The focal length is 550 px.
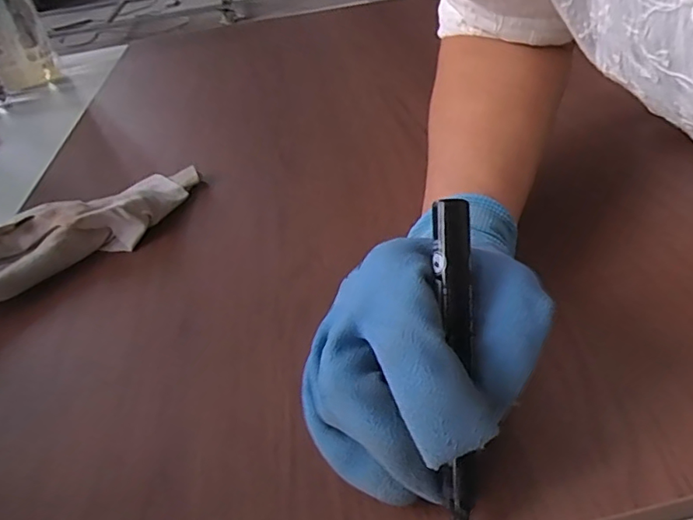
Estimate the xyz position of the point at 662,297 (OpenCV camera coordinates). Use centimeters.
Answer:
(17.5, 2.1, 29.3)

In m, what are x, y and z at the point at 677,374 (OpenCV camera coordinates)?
(0.159, 0.055, 0.253)

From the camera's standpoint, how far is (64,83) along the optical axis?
855mm

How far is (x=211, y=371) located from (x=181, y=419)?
0.100 ft

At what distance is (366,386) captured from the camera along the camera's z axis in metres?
0.20

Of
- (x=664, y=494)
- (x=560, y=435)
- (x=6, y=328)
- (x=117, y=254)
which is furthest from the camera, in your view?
(x=117, y=254)

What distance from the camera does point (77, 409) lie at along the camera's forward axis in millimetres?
296

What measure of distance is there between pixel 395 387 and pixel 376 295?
0.04m

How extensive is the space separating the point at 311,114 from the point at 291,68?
121 mm

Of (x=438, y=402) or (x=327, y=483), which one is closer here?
(x=438, y=402)

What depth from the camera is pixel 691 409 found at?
23.7 centimetres

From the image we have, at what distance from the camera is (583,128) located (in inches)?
17.50

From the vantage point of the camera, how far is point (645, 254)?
323mm

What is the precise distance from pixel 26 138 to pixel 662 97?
0.73 m

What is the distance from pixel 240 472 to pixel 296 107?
43.5cm

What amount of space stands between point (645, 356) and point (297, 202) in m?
0.27

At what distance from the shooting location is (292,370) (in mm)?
291

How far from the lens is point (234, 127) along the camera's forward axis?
22.11 inches

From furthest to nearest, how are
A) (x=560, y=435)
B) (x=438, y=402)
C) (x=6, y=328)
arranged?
(x=6, y=328) → (x=560, y=435) → (x=438, y=402)

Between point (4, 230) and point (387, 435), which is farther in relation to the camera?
point (4, 230)

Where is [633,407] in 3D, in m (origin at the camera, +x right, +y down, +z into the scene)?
(0.131, 0.067, 0.241)

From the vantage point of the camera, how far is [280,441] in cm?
25.8

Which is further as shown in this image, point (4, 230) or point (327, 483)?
point (4, 230)
